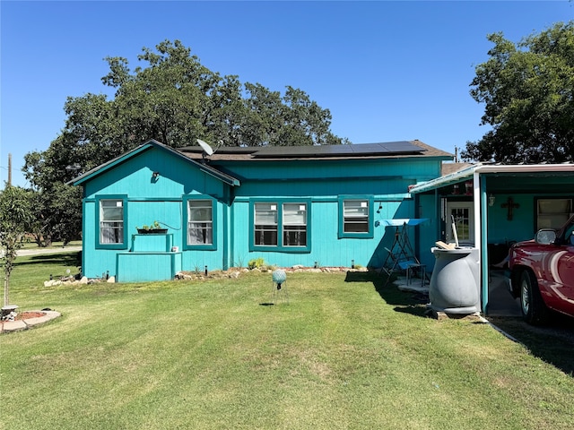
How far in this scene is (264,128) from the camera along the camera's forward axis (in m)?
35.0

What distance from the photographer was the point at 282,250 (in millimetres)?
12727

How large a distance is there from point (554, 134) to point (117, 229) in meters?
19.9

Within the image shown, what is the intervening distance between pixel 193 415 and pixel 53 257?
2328 centimetres

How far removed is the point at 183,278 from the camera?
11.6m

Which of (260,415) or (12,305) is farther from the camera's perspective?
(12,305)

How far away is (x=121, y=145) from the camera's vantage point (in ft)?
65.3

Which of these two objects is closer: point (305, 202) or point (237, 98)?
point (305, 202)

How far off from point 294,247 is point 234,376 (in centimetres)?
861

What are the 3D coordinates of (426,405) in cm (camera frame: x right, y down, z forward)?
(124, 169, 341)

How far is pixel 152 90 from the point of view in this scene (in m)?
22.9

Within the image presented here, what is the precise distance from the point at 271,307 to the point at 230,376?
321 centimetres

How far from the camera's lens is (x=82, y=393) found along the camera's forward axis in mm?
3814

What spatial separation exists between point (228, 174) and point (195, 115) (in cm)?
1068

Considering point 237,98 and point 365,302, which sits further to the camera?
point 237,98

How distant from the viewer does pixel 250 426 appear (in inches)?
122

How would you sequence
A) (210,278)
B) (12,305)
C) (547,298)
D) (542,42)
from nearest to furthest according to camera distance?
(547,298)
(12,305)
(210,278)
(542,42)

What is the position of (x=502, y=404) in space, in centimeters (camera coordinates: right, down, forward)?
(192, 168, 341)

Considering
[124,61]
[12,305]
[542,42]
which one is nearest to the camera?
[12,305]

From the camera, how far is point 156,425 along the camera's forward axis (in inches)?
124

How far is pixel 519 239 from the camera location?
41.0 feet

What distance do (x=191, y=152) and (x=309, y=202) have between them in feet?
19.0

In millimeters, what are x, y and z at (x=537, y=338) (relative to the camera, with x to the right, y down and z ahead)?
(3407, 1676, 5219)
